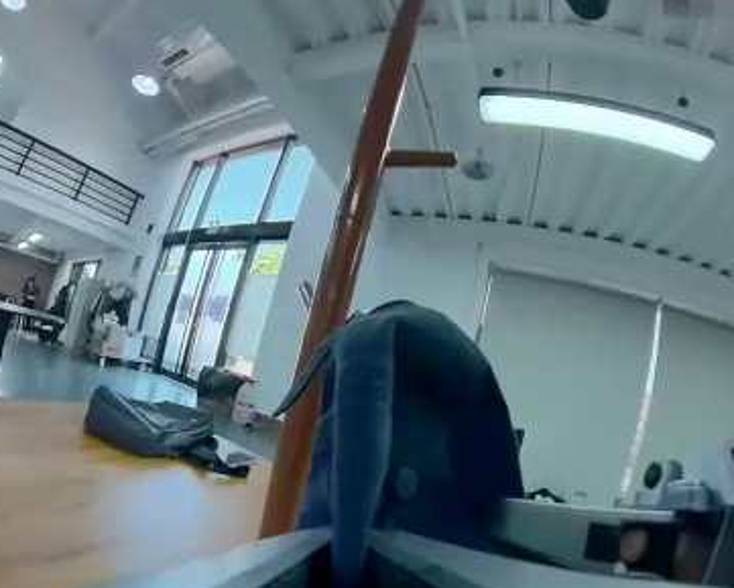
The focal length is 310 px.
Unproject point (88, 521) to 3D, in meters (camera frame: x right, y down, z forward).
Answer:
(-0.472, 0.348, 0.300)

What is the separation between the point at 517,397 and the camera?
2.740 m

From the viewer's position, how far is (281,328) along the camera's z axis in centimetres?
359.3

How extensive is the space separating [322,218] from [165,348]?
355.2 cm

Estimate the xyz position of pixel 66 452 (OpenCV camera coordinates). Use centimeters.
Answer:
(-72.9, 33.2, 47.6)

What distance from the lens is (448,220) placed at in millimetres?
3247

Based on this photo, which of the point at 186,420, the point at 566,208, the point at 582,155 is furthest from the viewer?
the point at 566,208

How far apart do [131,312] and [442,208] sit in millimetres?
5478

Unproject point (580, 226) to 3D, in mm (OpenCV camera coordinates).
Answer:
(1967, -709, 2660)

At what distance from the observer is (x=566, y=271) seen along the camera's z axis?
9.254ft

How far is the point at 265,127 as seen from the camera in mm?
5075

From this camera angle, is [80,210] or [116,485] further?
[80,210]

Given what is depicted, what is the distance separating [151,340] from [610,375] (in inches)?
261.89

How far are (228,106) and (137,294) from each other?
3.745m

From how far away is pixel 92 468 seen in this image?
462 millimetres

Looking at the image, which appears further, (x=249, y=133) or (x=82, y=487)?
(x=249, y=133)

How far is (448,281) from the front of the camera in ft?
10.370

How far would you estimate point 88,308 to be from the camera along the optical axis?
463.8 cm

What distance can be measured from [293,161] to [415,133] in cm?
315.8

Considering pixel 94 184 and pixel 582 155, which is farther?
pixel 94 184

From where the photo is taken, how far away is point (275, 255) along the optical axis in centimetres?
443.5

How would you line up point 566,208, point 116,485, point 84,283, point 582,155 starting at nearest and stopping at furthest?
point 116,485 < point 582,155 < point 566,208 < point 84,283

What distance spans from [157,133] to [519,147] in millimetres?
6991
